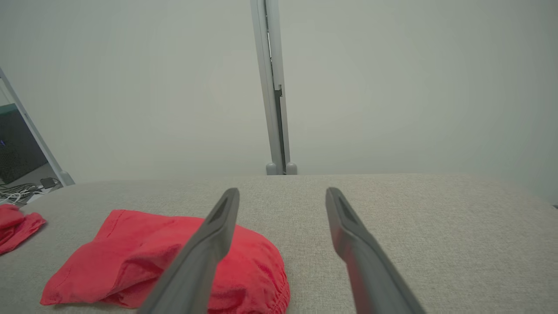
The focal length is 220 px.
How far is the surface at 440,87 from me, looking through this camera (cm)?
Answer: 58.8
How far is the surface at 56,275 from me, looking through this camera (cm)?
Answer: 23.6
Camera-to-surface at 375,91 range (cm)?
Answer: 62.1
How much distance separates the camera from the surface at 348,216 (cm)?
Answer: 8.5
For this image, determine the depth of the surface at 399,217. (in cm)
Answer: 30.4
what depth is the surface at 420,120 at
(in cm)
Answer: 64.3
